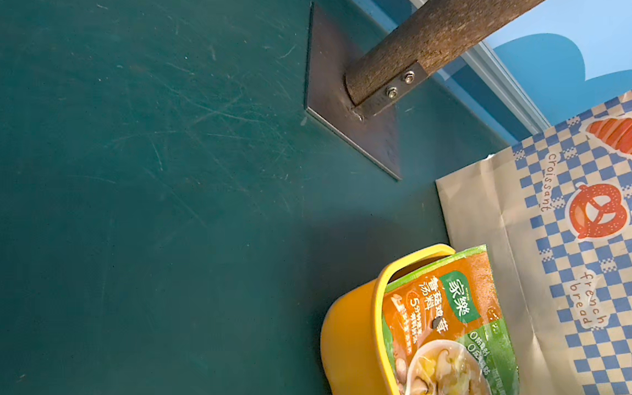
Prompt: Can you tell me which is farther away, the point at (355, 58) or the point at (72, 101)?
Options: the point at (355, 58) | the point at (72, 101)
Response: the point at (355, 58)

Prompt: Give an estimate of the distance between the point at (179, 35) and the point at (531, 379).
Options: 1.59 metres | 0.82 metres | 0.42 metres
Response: 0.42 metres

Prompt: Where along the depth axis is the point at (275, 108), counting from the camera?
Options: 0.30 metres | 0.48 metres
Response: 0.30 metres

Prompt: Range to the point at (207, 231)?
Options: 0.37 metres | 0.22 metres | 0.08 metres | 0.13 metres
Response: 0.22 metres

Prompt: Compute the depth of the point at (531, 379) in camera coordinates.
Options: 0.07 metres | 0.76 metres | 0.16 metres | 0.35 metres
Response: 0.35 metres

